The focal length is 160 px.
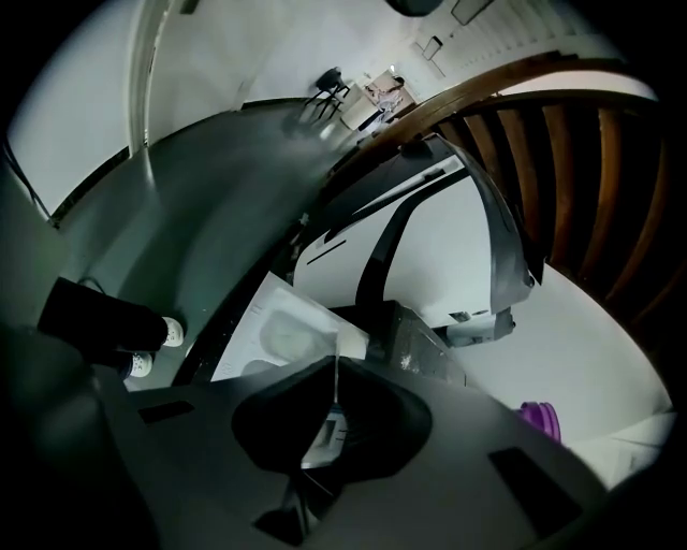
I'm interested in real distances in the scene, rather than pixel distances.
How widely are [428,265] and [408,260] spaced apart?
0.053 metres

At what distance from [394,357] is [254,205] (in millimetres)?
1174

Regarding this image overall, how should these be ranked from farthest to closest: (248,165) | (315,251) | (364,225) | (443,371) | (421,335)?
(248,165), (315,251), (364,225), (443,371), (421,335)

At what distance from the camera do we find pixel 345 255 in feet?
1.744

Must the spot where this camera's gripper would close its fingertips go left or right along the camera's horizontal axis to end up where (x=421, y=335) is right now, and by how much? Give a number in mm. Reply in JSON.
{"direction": "right", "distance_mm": 116}

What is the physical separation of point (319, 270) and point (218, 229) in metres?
0.678

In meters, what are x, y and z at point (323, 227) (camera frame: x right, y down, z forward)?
(-0.071, -0.234, 0.718)

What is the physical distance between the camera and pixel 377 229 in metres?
0.466

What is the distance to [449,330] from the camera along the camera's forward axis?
83.6cm

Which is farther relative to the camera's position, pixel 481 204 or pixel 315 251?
pixel 315 251

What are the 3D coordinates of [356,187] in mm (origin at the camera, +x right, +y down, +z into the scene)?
(79, -409, 669)

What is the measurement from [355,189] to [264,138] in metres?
1.351

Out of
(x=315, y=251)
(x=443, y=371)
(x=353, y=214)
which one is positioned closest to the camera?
(x=443, y=371)

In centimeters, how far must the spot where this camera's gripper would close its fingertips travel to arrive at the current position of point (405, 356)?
9.8

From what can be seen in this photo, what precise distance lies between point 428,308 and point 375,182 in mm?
503

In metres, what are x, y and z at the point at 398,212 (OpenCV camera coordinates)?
(0.170, -0.189, 0.428)

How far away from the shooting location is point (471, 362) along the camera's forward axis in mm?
979

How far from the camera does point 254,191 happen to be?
99.1 centimetres

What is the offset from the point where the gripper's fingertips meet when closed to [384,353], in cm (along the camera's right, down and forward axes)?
(5.1, 2.0, 3.9)

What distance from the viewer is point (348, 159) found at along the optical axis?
1.316 meters

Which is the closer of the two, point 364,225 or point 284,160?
point 364,225

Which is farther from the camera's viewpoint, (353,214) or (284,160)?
(284,160)

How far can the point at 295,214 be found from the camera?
3.786 feet

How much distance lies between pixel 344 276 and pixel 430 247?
267 millimetres

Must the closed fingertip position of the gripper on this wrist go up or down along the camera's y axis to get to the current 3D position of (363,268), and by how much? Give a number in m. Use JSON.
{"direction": "up", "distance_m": 0.083}

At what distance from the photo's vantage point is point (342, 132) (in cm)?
222.7

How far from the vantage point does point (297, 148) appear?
141.8 cm
